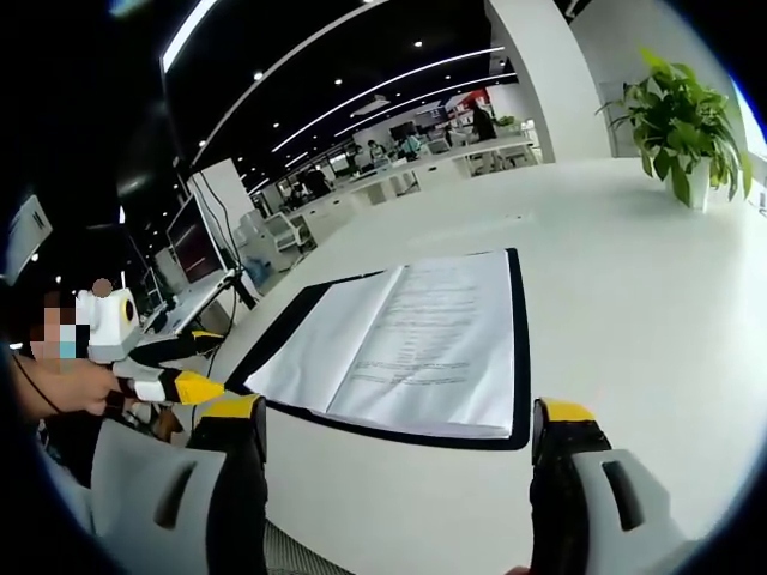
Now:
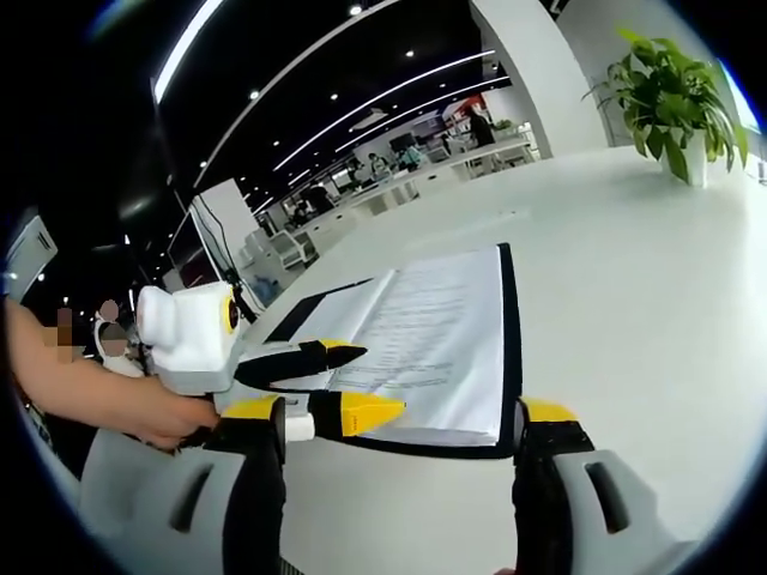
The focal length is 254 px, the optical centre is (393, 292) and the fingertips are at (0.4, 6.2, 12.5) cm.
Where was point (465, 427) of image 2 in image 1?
[483, 422]
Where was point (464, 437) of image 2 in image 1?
[482, 431]
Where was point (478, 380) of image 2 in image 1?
[494, 379]
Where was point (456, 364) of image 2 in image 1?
[472, 364]
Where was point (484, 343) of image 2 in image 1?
[498, 344]
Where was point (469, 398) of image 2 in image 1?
[486, 396]
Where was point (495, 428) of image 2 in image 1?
[509, 422]
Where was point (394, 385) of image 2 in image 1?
[413, 381]
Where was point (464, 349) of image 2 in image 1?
[479, 350]
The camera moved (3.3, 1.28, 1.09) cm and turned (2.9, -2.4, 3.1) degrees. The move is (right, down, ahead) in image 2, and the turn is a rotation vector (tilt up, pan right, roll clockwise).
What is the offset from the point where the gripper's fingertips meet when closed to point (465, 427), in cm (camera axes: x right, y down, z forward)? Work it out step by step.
Same point in image 1: (483, 422)
Lens distortion: too large to triangulate
Depth ≈ 14.8 cm
Right of the camera ≈ 4.8 cm
Down from the camera ≈ 9.0 cm
From the fingertips = (right, down, depth) - fingertips = (4.8, 9.0, 14.8) - (0.4, 6.2, 12.5) = (4.4, 2.8, 2.3) cm
Between the fingers? no
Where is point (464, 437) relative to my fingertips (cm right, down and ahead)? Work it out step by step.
Same point in image 1: (482, 431)
Lens distortion: too large to triangulate
Depth ≈ 14.7 cm
Right of the camera ≈ 4.8 cm
Down from the camera ≈ 9.8 cm
From the fingertips = (right, down, depth) - fingertips = (4.8, 9.8, 14.7) - (0.4, 6.2, 12.5) = (4.4, 3.6, 2.2) cm
Between the fingers? no
